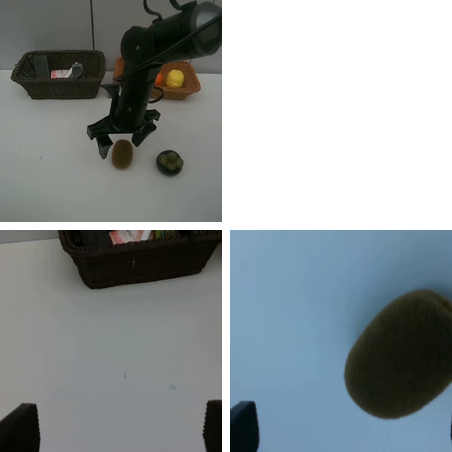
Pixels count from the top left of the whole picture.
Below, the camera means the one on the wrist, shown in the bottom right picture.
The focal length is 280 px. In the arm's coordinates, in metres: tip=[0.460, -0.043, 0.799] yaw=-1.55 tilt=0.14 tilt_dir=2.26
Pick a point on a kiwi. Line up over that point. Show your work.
Kiwi: pixel (409, 353)
Where the gripper would land: (359, 371)
Offset right in the picture ≈ 0.025 m
Offset up in the picture ≈ 0.012 m
Picture right, in the arm's axes = (cos(yaw), sin(yaw)) = (cos(-1.55), sin(-1.55)) = (0.021, -1.000)
Picture up, in the arm's axes = (-sin(yaw), cos(yaw)) = (1.000, 0.021)
Move = offset right × picture right + offset up × picture up = 0.025 × (0.021, -1.000) + 0.012 × (1.000, 0.021) = (0.013, -0.025) m
Target = tip + move = (0.460, -0.043) + (0.013, -0.025) = (0.473, -0.068) m
Distance to move = √(0.013² + (-0.025)²) = 0.028 m
Already lined up (within 0.02 m)? 0.028 ≥ 0.02, so no
